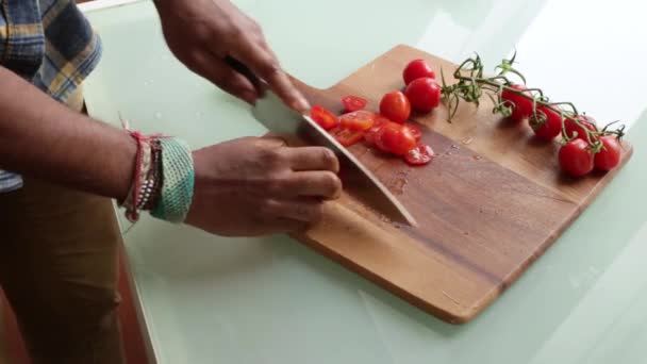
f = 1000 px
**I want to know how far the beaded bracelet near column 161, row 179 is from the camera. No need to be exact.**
31 inches.

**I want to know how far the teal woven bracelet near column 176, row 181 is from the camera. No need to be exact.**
31 inches.

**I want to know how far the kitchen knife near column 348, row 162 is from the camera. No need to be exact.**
34 inches.

